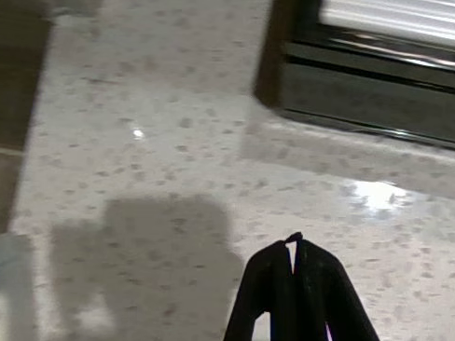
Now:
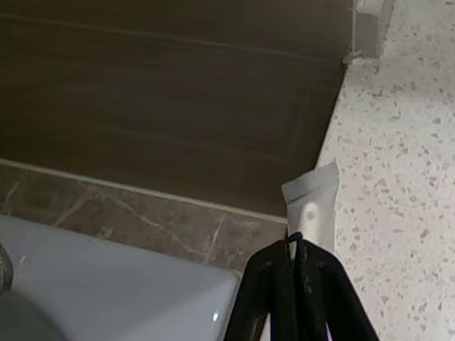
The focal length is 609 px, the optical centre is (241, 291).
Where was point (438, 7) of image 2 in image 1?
out of view
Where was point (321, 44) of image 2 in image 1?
out of view
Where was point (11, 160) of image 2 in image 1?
out of view
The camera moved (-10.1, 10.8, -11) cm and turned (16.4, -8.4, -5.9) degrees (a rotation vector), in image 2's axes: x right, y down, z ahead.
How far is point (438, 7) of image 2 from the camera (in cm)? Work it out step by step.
Match in image 1: out of view, so can't triangulate
Depth ≈ 40.0 cm
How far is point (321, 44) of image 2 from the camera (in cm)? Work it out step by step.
Match in image 1: out of view, so can't triangulate
Depth ≈ 38.7 cm
